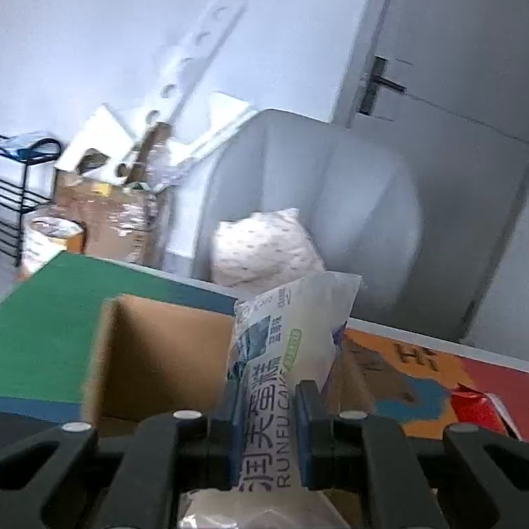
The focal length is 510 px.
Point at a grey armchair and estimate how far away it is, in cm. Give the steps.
Pixel: (350, 188)
Edge pixels: (207, 186), (419, 237)
Apparent span = √((419 - 207)² + (237 - 186)²) = 218 px
Real span ≈ 47.3 cm
Depth = focal length × real span / apparent span = 510 × 47.3 / 218 = 110.7 cm
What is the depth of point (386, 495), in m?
0.071
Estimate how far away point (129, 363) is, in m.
0.334
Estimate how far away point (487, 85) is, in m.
1.842
